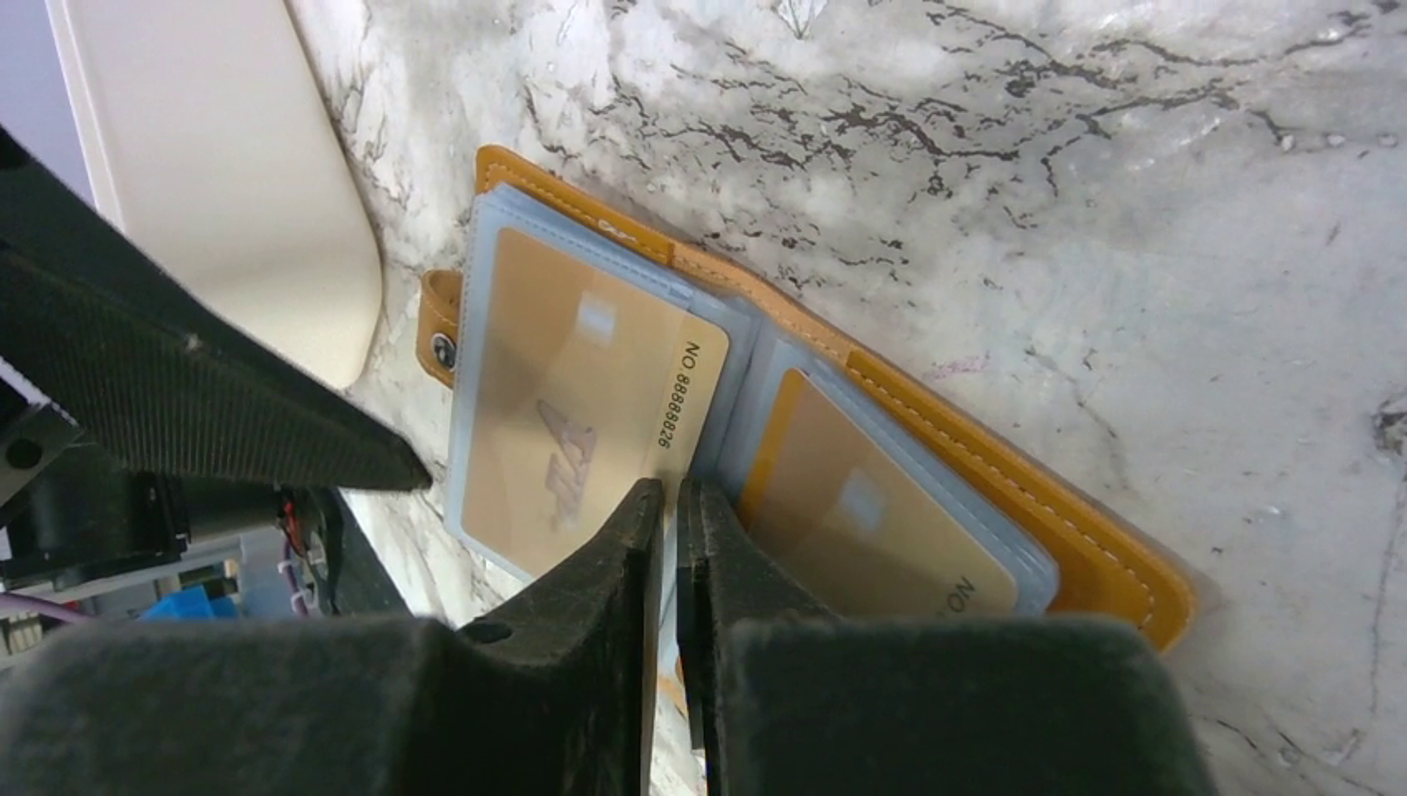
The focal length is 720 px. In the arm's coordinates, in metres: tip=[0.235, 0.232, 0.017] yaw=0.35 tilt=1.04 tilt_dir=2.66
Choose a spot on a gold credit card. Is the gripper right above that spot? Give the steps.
Gold credit card: pixel (603, 360)
Going straight down, the gripper lands at: (708, 482)
Offset right in the picture ~ -0.009 m
Offset up in the picture ~ 0.028 m
Picture right, in the arm's axes = (cos(yaw), sin(yaw)) = (cos(0.35), sin(0.35)) = (0.939, 0.343)
Picture up, in the arm's axes = (-sin(yaw), cos(yaw)) = (-0.343, 0.939)
Move = offset right * picture right + offset up * picture up = -0.009 * (0.939, 0.343) + 0.028 * (-0.343, 0.939) = (-0.018, 0.023) m
Goal = tip + move = (0.235, 0.232) + (-0.018, 0.023) = (0.217, 0.255) m
Length of the move = sqrt((-0.018)**2 + 0.023**2) = 0.029 m
Lined up (within 0.02 m)? 0.029 >= 0.02, so no
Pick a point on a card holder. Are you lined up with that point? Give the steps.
Card holder: pixel (1120, 581)
Going straight down, the gripper lands at: (708, 482)
Offset right in the picture ~ 0.082 m
Offset up in the picture ~ 0.007 m (measured parallel to the ground, though from here the point appears below the landing spot)
Picture right, in the arm's axes = (cos(yaw), sin(yaw)) = (cos(0.35), sin(0.35)) = (0.939, 0.343)
Picture up, in the arm's axes = (-sin(yaw), cos(yaw)) = (-0.343, 0.939)
Move = offset right * picture right + offset up * picture up = 0.082 * (0.939, 0.343) + 0.007 * (-0.343, 0.939) = (0.075, 0.035) m
Goal = tip + move = (0.235, 0.232) + (0.075, 0.035) = (0.310, 0.267) m
Length of the move = sqrt(0.075**2 + 0.035**2) = 0.083 m
Lined up (within 0.02 m)? 0.083 >= 0.02, so no
